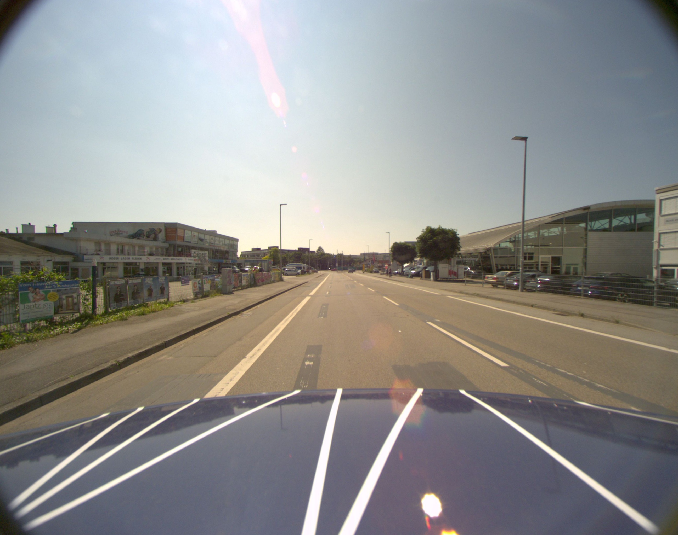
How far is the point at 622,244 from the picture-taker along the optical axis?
3023 centimetres

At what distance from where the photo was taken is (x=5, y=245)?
2669cm

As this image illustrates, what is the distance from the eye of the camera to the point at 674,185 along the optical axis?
20.6m

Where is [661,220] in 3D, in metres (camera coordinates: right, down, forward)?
(29.03, -4.49, 21.52)

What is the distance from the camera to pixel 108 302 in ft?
22.7

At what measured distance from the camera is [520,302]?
37.2 feet

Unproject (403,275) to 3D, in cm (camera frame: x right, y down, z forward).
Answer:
(1084, 94, 4103)

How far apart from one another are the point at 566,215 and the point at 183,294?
41352 millimetres

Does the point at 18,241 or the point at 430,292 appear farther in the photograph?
the point at 18,241

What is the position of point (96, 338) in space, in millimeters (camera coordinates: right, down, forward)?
(-5524, 1541, 5385)

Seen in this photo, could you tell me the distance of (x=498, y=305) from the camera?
11349 mm

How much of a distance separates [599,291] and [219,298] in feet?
58.0

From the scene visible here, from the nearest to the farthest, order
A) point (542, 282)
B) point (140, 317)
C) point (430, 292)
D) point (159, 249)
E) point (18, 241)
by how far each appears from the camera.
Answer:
point (140, 317) → point (542, 282) → point (430, 292) → point (18, 241) → point (159, 249)

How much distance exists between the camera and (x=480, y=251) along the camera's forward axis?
30.8 meters

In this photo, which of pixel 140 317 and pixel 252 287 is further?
pixel 252 287

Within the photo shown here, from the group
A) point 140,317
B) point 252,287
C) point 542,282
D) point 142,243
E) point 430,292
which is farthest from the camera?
point 142,243

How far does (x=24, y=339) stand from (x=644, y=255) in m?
52.0

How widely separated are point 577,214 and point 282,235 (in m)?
37.0

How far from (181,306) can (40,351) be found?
4981 millimetres

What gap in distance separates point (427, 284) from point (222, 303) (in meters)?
20.9

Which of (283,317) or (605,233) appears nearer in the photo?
(283,317)

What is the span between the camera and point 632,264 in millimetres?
30355

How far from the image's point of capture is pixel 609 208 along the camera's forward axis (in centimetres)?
3010
